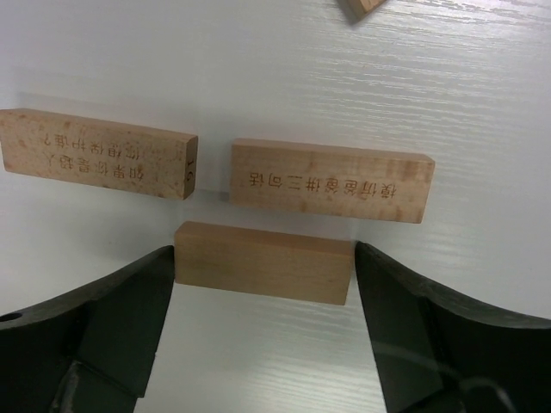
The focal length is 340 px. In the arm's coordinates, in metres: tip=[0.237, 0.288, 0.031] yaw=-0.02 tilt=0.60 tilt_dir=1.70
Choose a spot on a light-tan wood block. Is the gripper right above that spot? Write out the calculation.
Light-tan wood block: at (150, 161)
Where the gripper would land: (265, 252)
Error right in the image ≈ -0.043 m
Error up in the image ≈ 0.041 m
Image right, in the arm's axes = (cos(yaw), sin(yaw)) = (cos(-0.02), sin(-0.02)) = (1.000, -0.020)
Image up, in the arm's axes = (-sin(yaw), cos(yaw)) = (0.020, 1.000)
Move = error right × image right + error up × image up = -0.043 × (1.000, -0.020) + 0.041 × (0.020, 1.000) = (-0.042, 0.042) m
Goal = tip + move = (0.237, 0.288) + (-0.042, 0.042) = (0.195, 0.330) m
Distance to move = √((-0.042)² + 0.042²) = 0.059 m
Lined up (within 0.02 m)? 0.059 ≥ 0.02, so no
